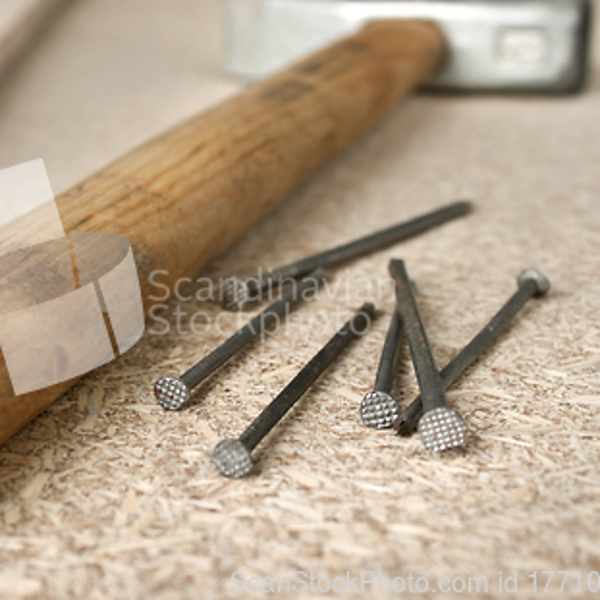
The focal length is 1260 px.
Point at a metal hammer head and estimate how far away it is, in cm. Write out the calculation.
Pixel: (462, 16)
Edges: (226, 16), (585, 43)
Apparent size = sqrt((585 - 226)**2 + (43 - 16)**2) = 360 px
True size ~ 12.1 cm
Depth = focal length * true size / apparent size = 1260 * 12.1 / 360 = 42.4 cm
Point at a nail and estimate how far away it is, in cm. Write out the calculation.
Pixel: (334, 257)
Edges: (222, 298), (471, 205)
Apparent size = sqrt((471 - 222)**2 + (298 - 205)**2) = 266 px
True size ~ 5.9 cm
Depth = focal length * true size / apparent size = 1260 * 5.9 / 266 = 27.9 cm
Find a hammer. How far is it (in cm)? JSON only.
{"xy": [174, 218], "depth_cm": 27.5}
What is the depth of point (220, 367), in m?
0.259
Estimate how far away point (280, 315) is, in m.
0.276
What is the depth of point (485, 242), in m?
0.311
